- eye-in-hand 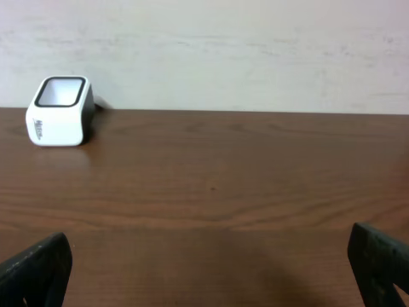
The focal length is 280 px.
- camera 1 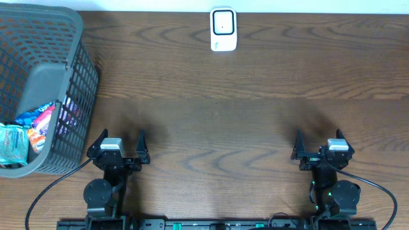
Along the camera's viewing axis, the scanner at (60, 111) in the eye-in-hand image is 42.6 centimetres out.
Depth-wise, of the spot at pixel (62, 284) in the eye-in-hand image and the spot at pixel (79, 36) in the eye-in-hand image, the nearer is the spot at pixel (62, 284) in the eye-in-hand image.
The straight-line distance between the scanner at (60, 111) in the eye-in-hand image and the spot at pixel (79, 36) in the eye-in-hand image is 17.4 centimetres.
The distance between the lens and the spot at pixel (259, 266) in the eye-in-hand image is 28.0 centimetres.
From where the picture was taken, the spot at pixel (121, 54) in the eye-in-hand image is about 53.2 centimetres away.
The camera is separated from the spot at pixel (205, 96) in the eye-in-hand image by 58.1 centimetres.
